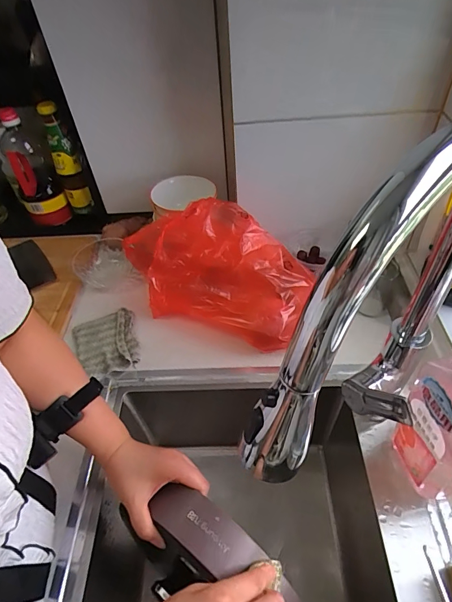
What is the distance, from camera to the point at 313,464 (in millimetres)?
725

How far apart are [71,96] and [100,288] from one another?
0.347 meters

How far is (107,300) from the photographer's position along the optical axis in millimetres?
753

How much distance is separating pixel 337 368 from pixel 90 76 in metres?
0.645

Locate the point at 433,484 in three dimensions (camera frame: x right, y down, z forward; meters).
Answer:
(0.242, 0.215, 0.439)

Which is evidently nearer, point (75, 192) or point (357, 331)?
point (357, 331)

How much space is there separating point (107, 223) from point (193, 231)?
0.309m

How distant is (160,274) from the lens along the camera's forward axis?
25.57 inches

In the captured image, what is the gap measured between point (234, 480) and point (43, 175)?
0.764m

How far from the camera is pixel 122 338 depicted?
2.180ft

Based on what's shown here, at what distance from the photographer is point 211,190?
724 mm

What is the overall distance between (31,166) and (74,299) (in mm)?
343

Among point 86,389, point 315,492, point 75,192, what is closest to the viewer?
point 86,389

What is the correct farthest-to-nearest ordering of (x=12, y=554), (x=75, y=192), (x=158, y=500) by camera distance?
1. (x=75, y=192)
2. (x=158, y=500)
3. (x=12, y=554)

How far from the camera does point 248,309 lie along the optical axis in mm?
604

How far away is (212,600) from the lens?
1.019 ft

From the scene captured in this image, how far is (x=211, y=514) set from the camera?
1.337 feet

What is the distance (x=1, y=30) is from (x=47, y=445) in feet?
2.551

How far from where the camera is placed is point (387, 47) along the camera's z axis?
1.915ft

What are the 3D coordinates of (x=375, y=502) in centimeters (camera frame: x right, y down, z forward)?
(19.5, 26.3, 49.1)

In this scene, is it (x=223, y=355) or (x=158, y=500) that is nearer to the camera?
(x=158, y=500)

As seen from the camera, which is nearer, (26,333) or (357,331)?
(26,333)

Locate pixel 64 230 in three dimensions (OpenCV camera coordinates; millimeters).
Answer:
(-389, -169, 903)
